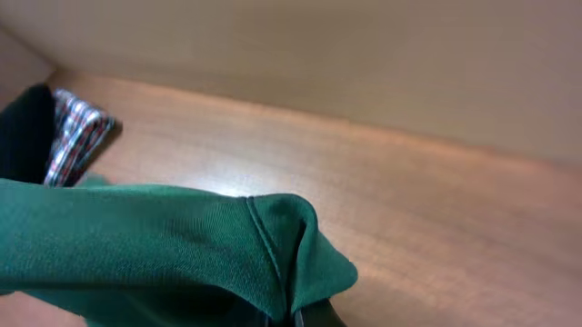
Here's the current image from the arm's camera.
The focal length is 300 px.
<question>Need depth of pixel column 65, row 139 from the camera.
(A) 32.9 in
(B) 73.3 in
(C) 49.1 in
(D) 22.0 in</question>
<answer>D</answer>
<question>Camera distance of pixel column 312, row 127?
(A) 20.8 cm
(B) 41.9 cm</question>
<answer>B</answer>
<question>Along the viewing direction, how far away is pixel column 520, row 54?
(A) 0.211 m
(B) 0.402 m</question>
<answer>A</answer>
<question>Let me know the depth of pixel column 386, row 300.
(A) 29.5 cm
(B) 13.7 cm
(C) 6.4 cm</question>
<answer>A</answer>
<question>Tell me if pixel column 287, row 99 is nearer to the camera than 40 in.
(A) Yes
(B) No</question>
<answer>A</answer>
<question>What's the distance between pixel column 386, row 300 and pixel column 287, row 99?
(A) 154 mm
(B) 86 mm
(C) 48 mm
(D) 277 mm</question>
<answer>D</answer>
